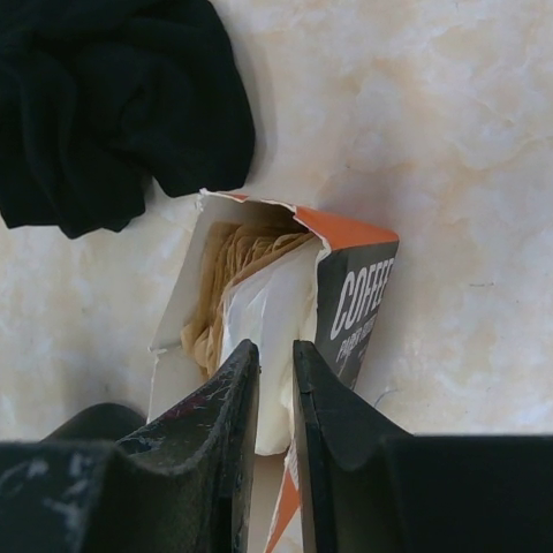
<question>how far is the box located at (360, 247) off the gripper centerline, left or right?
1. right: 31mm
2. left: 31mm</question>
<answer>1</answer>
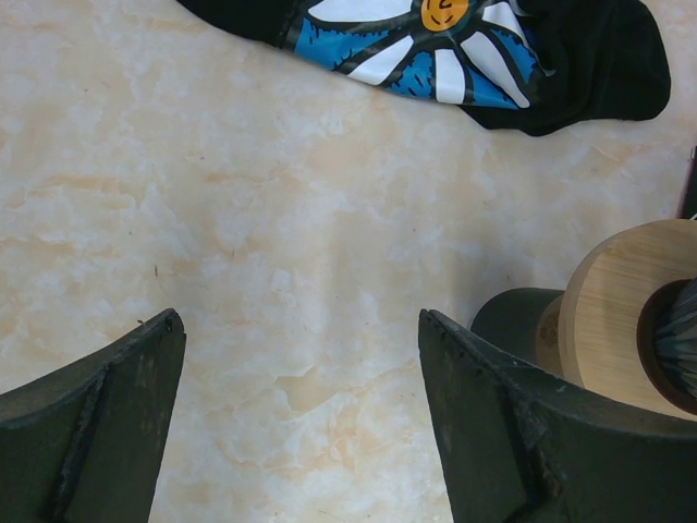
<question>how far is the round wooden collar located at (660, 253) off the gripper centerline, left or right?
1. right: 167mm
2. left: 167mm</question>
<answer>1</answer>
